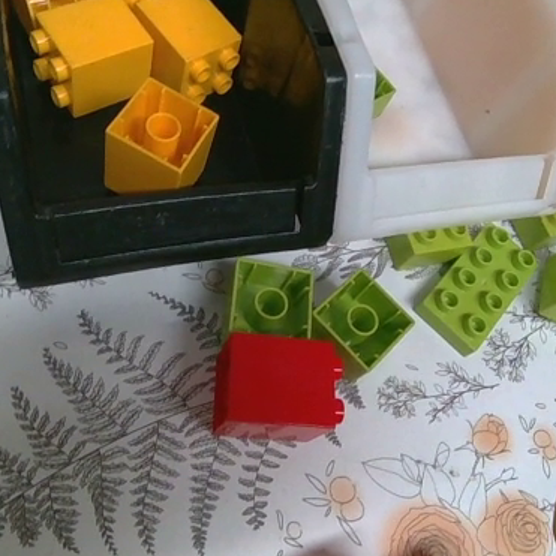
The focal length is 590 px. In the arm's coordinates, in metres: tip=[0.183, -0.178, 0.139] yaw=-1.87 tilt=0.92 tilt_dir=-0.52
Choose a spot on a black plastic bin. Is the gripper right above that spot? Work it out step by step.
Black plastic bin: pixel (159, 219)
Where the gripper would land: (168, 532)
Gap right in the picture ≈ -0.013 m
Gap up in the picture ≈ 0.102 m
Picture right, in the arm's axes = (cos(yaw), sin(yaw)) = (cos(-1.87), sin(-1.87)) = (-0.295, -0.956)
Picture up, in the arm's axes = (-sin(yaw), cos(yaw)) = (0.956, -0.295)
Move = gap right · picture right + gap up · picture up = -0.013 · (-0.295, -0.956) + 0.102 · (0.956, -0.295) = (0.101, -0.018) m
New position = tip + move = (0.183, -0.178) + (0.101, -0.018) = (0.284, -0.196) m
Distance to move = √(0.101² + (-0.018)²) = 0.103 m
Lined up (within 0.02 m)? 0.103 ≥ 0.02, so no
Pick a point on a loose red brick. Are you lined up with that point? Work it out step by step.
Loose red brick: pixel (276, 384)
Where the gripper would land: (168, 532)
Gap right in the picture ≈ 0.032 m
Gap up in the picture ≈ 0.046 m
Picture right, in the arm's axes = (cos(yaw), sin(yaw)) = (cos(-1.87), sin(-1.87)) = (-0.295, -0.956)
Picture up, in the arm's axes = (-sin(yaw), cos(yaw)) = (0.956, -0.295)
Move = gap right · picture right + gap up · picture up = 0.032 · (-0.295, -0.956) + 0.046 · (0.956, -0.295) = (0.035, -0.044) m
New position = tip + move = (0.183, -0.178) + (0.035, -0.044) = (0.218, -0.222) m
Distance to move = √(0.035² + (-0.044)²) = 0.056 m
Lined up (within 0.02 m)? 0.056 ≥ 0.02, so no
